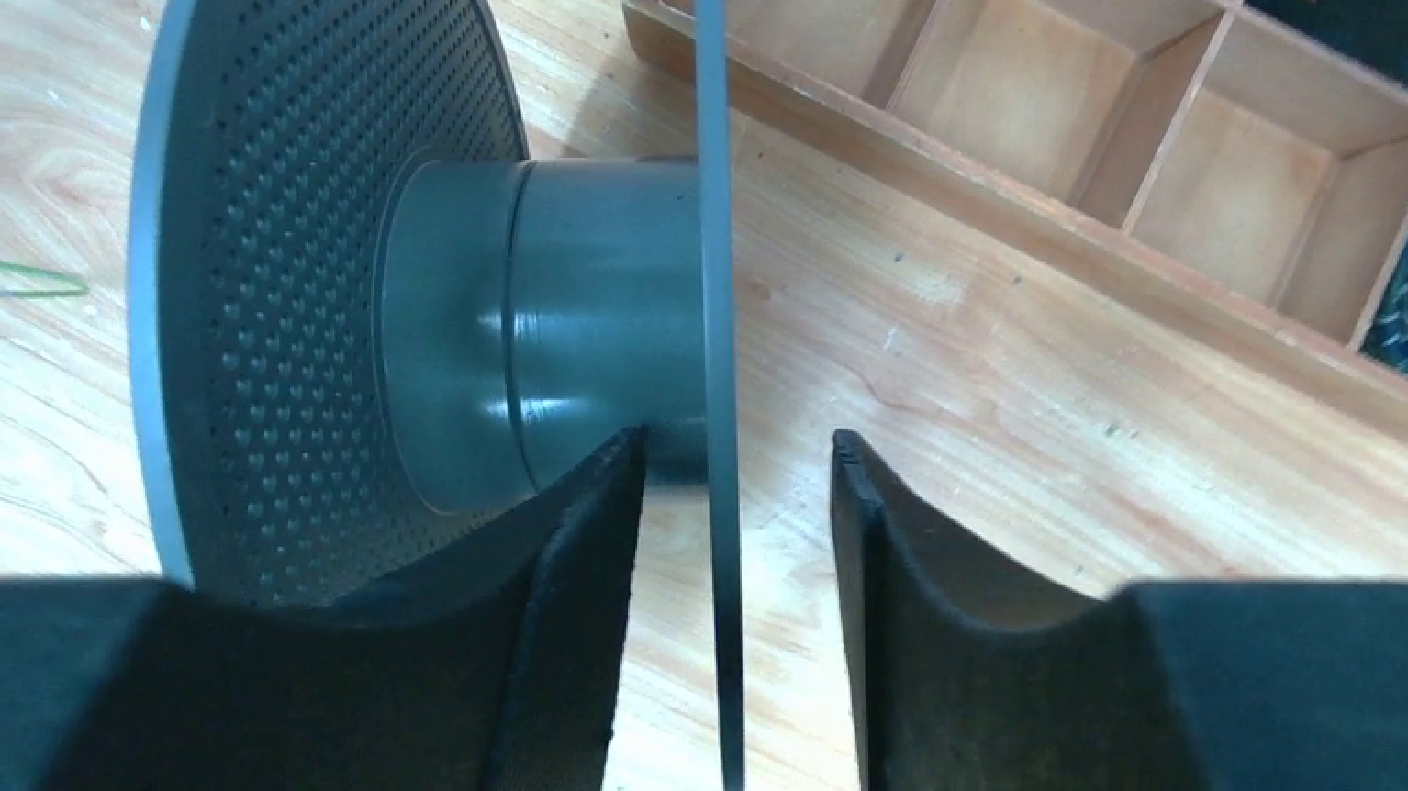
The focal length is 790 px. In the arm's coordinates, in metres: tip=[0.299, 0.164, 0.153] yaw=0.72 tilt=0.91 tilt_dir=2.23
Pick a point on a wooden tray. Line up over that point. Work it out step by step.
Wooden tray: pixel (1023, 57)
Spot straight below the gripper: (739, 449)
Offset right in the image ≈ 0.110 m
Offset up in the image ≈ 0.134 m
Image right, in the arm's axes = (cos(yaw), sin(yaw)) = (cos(0.72), sin(0.72)) = (0.752, 0.659)
Image up, in the arm's axes = (-sin(yaw), cos(yaw)) = (-0.659, 0.752)
Move = offset right * image right + offset up * image up = 0.110 * (0.752, 0.659) + 0.134 * (-0.659, 0.752) = (-0.006, 0.173) m
Target = tip + move = (0.299, 0.164) + (-0.006, 0.173) = (0.293, 0.337) m
Length of the move = sqrt((-0.006)^2 + 0.173^2) = 0.173 m
Lined up before the move (within 0.02 m)? 0.173 >= 0.02, so no
